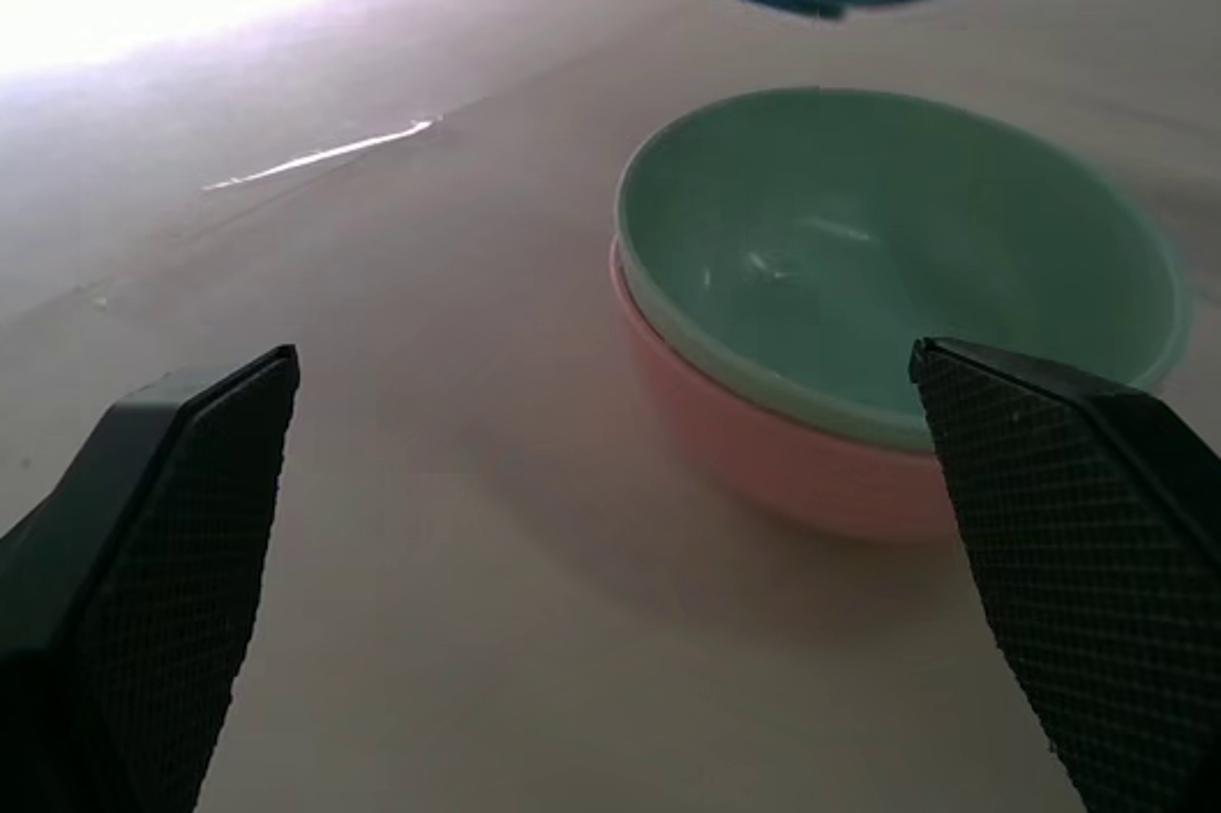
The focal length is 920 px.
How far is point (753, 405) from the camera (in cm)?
19.8
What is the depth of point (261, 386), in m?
0.091
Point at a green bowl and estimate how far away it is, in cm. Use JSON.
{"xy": [808, 229], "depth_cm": 28.4}
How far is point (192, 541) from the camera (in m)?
0.073
